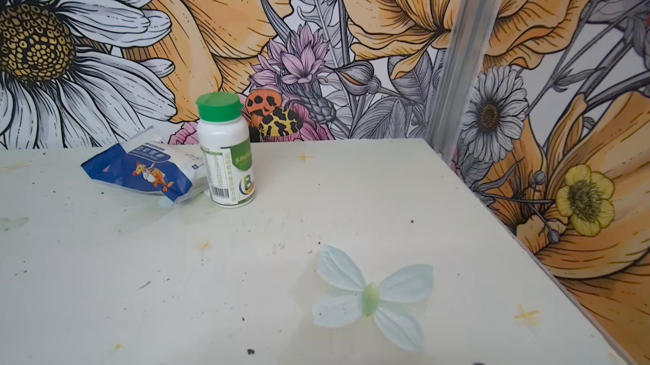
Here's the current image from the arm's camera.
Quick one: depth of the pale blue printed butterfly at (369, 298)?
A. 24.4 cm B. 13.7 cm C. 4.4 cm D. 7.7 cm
A. 24.4 cm
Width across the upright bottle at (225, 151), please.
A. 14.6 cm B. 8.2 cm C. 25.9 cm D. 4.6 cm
D. 4.6 cm
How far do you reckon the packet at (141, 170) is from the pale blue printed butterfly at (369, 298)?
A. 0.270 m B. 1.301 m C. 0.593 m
A. 0.270 m
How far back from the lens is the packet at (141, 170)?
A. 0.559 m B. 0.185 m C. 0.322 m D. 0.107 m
C. 0.322 m
